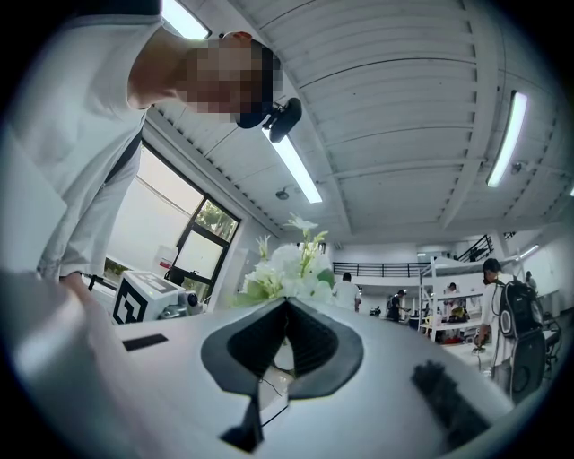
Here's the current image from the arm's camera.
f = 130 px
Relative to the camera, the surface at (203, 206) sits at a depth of 2.4 m.
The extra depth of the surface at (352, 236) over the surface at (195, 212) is 0.5 m.
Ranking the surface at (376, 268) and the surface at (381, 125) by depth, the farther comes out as the surface at (376, 268).
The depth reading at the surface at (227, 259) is 2.6 m.
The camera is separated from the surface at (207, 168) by 2.1 m.
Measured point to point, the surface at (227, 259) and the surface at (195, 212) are 1.1 m apart.
